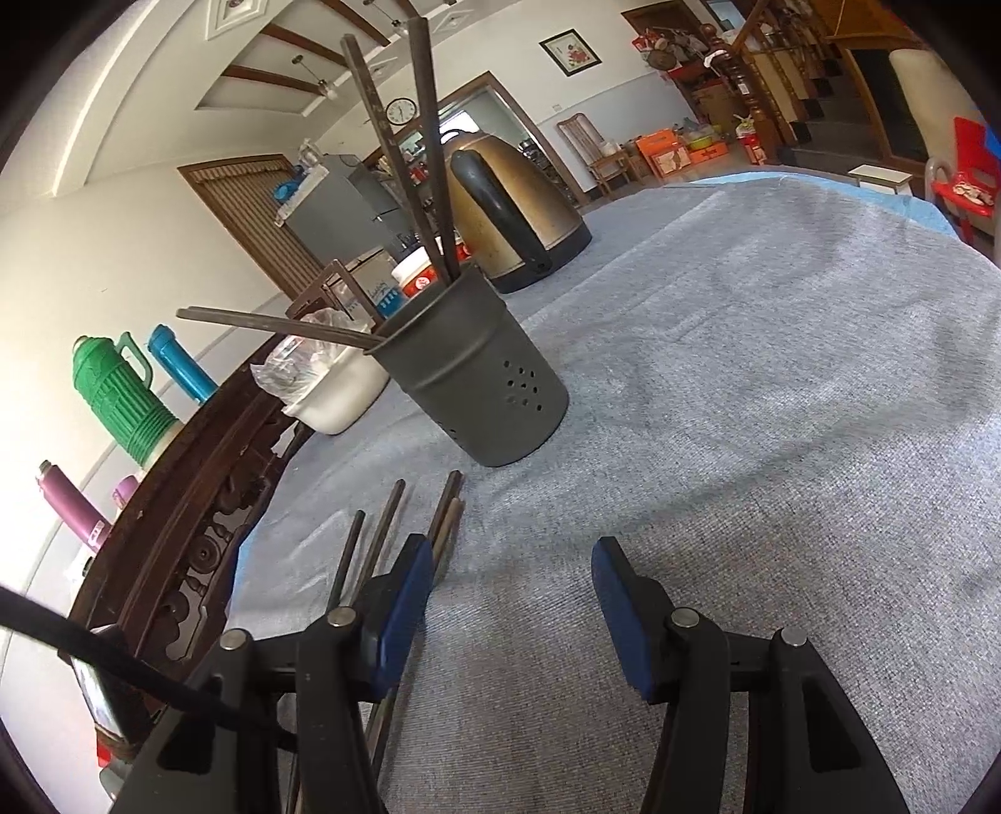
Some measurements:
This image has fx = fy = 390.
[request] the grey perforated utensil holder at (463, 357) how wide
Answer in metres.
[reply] Something like 0.069m.
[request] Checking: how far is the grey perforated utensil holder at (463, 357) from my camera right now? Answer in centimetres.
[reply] The grey perforated utensil holder at (463, 357) sits about 18.4cm away.
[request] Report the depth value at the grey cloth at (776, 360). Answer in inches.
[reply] About 5.8in.
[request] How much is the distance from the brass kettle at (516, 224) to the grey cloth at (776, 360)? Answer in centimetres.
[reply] 31.1cm
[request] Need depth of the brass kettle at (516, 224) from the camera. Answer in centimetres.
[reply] It's about 36.2cm away.
